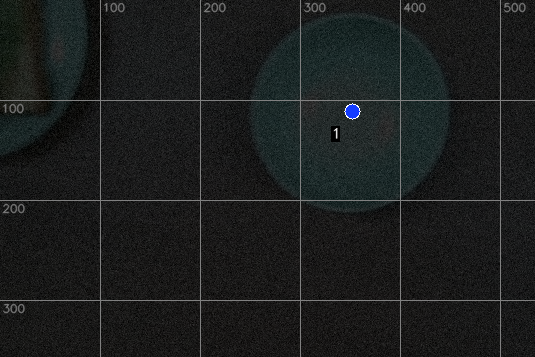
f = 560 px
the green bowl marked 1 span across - 5.4 inches.
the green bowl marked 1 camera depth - 17.0 inches.
